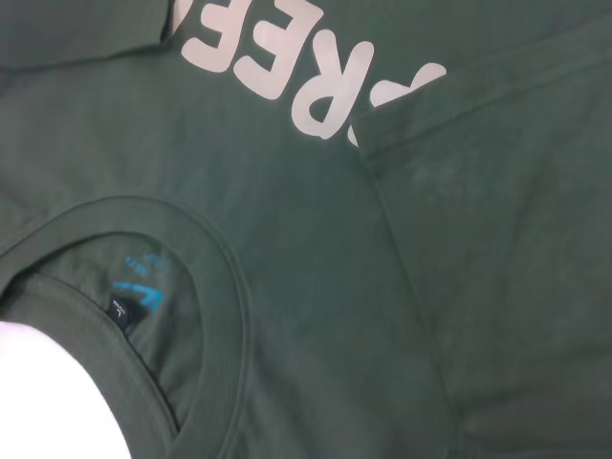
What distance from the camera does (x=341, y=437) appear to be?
240 millimetres

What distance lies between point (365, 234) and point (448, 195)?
40 millimetres

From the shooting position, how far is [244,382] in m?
0.262

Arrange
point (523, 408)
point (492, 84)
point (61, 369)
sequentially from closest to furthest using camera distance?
1. point (523, 408)
2. point (492, 84)
3. point (61, 369)

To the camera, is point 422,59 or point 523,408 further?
point 422,59

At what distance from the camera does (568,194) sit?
0.767 ft

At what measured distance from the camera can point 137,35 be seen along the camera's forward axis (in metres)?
0.350

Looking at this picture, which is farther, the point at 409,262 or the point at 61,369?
the point at 61,369

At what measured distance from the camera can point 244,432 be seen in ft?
0.839

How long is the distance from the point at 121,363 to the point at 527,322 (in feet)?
0.622

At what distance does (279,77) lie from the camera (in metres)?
0.302

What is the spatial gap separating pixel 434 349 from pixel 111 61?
255 mm

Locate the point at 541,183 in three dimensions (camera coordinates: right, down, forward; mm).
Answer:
(94, -20, 239)

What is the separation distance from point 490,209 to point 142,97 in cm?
20.7

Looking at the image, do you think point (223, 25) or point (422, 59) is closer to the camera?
point (422, 59)

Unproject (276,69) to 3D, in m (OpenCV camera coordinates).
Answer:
(-0.018, -0.085, 0.304)

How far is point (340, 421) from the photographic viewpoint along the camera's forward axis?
24.2 cm

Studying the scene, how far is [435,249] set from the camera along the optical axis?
0.813 feet

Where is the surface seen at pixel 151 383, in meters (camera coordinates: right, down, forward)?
(-0.076, 0.073, 0.278)

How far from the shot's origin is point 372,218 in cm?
26.3

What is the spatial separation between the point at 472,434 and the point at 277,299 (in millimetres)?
101

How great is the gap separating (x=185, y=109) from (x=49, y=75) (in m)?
0.110

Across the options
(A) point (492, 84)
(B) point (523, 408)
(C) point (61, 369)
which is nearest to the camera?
(B) point (523, 408)
